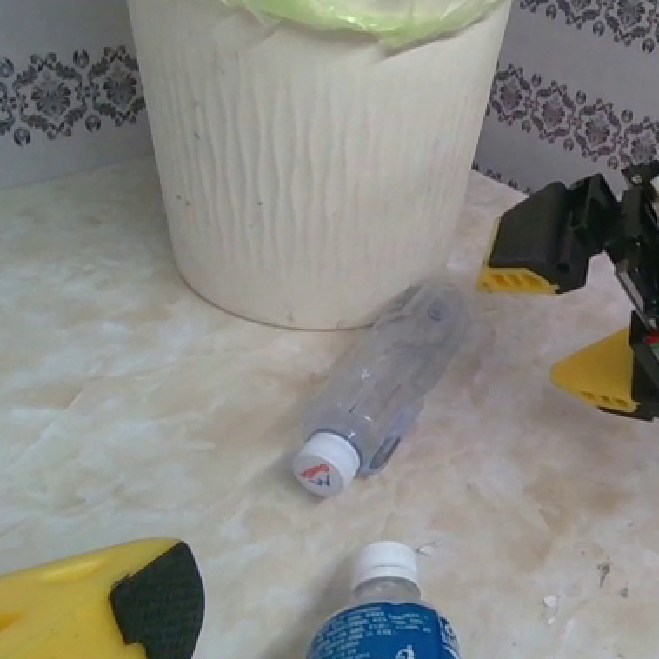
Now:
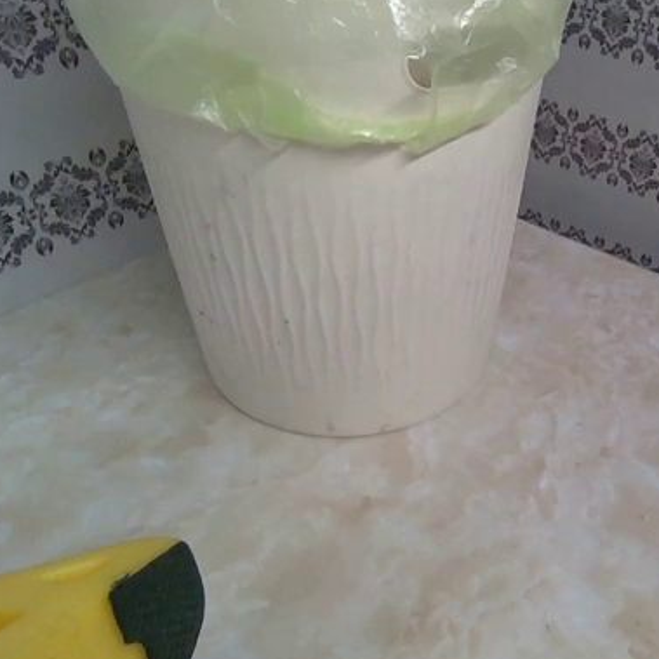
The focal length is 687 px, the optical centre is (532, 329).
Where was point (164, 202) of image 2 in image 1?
[154, 83]
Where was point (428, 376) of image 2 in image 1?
[380, 273]
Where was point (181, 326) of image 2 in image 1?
[149, 223]
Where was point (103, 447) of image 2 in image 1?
[67, 312]
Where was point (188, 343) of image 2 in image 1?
[155, 238]
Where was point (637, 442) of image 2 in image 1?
[567, 356]
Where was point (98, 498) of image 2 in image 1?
[60, 350]
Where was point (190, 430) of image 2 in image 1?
[152, 306]
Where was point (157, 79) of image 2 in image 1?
out of view
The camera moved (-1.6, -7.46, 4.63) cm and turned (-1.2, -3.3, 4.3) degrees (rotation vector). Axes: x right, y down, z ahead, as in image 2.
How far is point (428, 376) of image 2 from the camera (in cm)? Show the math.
Same point in image 1: (380, 273)
Lens distortion: small
Corrected for the turn = (380, 273) rotated by (1.2, 3.3, -4.3) degrees = (417, 269)
Disparity in y = 269 - 376 = -107 px
Pixels from centre = 269 - 329 = -60 px
Depth = (focal length * move down - pixels from centre * move ahead) / disparity = (687 * (-7.46) - (-60) * 4.63) / (-107) = (-5125.02 - (-277.8)) / (-107) = -4847.22 / (-107) = 45.3 cm
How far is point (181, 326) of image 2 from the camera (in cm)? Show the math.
Same point in image 1: (149, 223)
Lens distortion: small
Corrected for the turn = (149, 223) rotated by (1.2, 3.3, -4.3) degrees = (191, 238)
Disparity in y = 238 - 326 = -88 px
Pixels from centre = 238 - 329 = -91 px
Depth = (focal length * move down - pixels from centre * move ahead) / disparity = (687 * (-7.46) - (-91) * 4.63) / (-88) = (-5125.02 - (-421.33)) / (-88) = -4703.69 / (-88) = 53.5 cm
